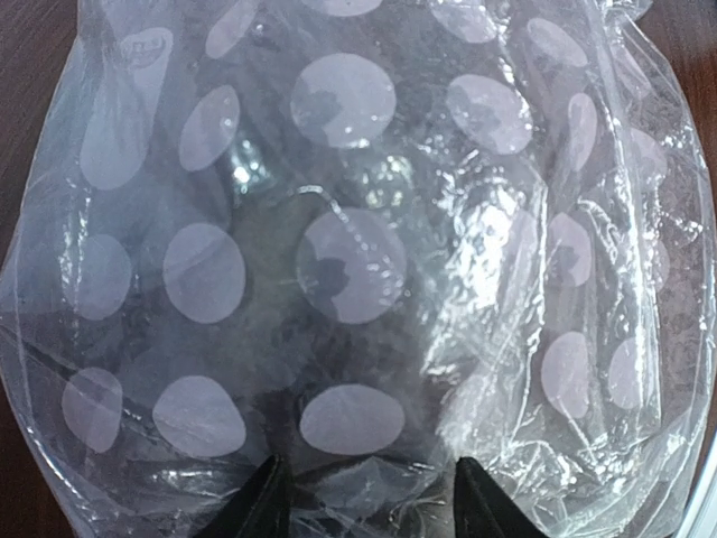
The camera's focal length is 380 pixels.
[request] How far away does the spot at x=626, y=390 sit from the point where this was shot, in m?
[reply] About 0.099 m
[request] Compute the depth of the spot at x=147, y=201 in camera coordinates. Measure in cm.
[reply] About 9.3 cm
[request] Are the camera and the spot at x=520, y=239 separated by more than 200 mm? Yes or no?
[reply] No
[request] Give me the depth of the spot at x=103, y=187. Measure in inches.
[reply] About 3.6 in
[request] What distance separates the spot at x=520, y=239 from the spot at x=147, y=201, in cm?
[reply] About 10.6 cm
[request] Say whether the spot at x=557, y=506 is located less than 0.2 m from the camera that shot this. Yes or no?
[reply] Yes
